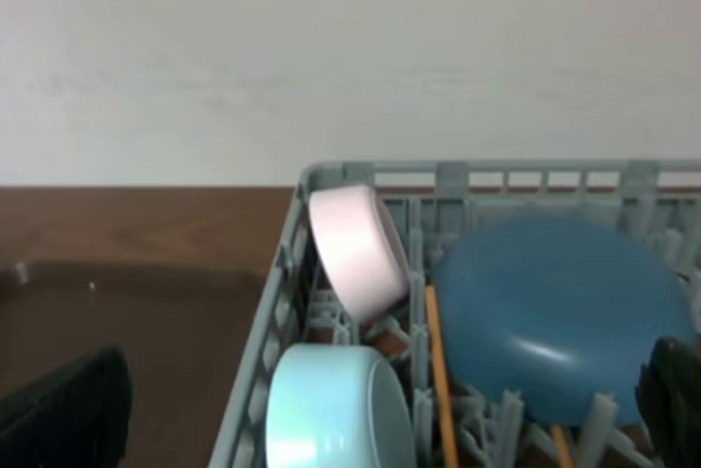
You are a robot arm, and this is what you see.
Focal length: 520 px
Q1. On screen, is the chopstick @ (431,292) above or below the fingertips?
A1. above

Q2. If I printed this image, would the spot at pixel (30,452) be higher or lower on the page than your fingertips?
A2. lower

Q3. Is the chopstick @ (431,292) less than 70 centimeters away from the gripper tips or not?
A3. yes

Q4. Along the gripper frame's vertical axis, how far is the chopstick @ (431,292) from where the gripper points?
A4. 15.8 centimeters down

